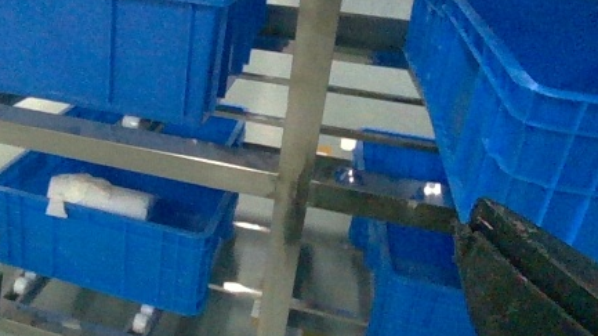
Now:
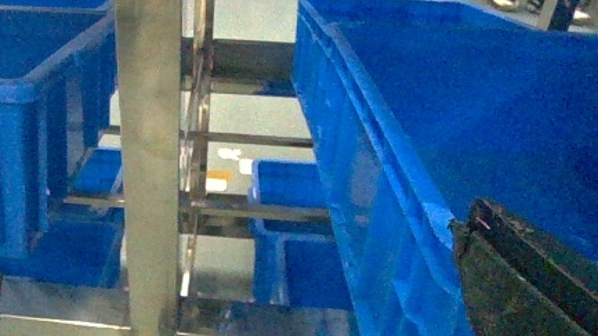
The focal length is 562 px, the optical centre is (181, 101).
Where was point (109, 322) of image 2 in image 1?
[262, 169]
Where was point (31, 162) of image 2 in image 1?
[213, 54]
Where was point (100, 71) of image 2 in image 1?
[250, 11]
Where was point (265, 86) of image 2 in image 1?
[375, 59]
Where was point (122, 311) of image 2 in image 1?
[271, 165]
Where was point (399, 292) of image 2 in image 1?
[486, 143]
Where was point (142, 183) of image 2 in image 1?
[307, 53]
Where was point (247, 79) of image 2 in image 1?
[361, 51]
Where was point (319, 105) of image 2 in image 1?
[431, 55]
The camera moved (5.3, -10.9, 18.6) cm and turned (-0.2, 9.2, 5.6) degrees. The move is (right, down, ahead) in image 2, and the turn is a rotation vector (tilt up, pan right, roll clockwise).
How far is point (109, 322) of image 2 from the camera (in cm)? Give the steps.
Match in image 1: (262, 169)
Lens distortion: small
Without the rotation = (262, 169) rotated by (0.2, -9.2, -5.6) degrees = (177, 163)
Parallax in y = 163 - 322 = -159 px
Pixels from centre = 163 - 101 = 62 px
Depth = (focal length · move down - pixels from centre · move ahead) / parallax = (562 · (-10.9) - 62 · 18.6) / (-159) = (-6125.8 - 1153.2) / (-159) = -7279 / (-159) = 45.8 cm
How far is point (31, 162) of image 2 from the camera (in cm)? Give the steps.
Match in image 1: (213, 54)
Lens distortion: small
Without the rotation = (213, 54) rotated by (0.2, -9.2, -5.6) degrees = (118, 53)
Parallax in y = 53 - 162 = -109 px
Pixels from centre = 53 - 101 = -48 px
Depth = (focal length · move down - pixels from centre · move ahead) / parallax = (562 · (-10.9) - (-48) · 18.6) / (-109) = (-6125.8 - (-892.8)) / (-109) = -5233 / (-109) = 48.0 cm
